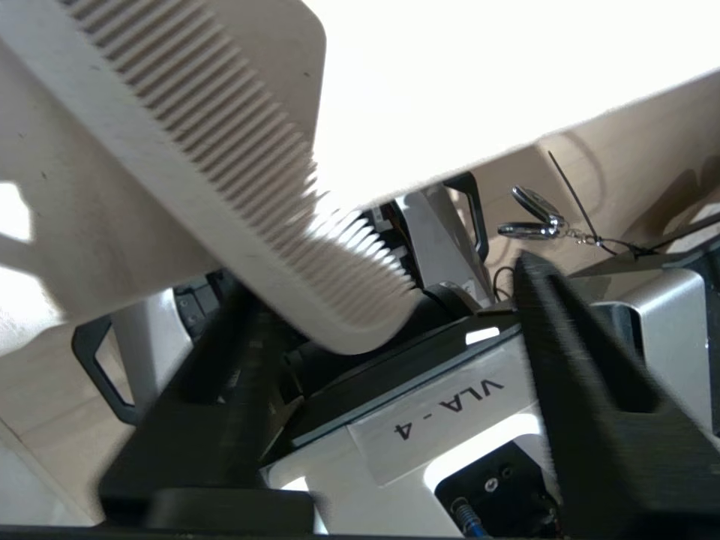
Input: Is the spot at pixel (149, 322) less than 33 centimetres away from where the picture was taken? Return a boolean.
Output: False
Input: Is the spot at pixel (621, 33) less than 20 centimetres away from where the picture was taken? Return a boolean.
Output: True
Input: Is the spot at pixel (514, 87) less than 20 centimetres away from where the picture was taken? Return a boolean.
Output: True
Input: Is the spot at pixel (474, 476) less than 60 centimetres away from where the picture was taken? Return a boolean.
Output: True
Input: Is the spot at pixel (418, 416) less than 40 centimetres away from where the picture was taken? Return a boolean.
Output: True
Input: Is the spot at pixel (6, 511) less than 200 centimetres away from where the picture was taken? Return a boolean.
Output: True
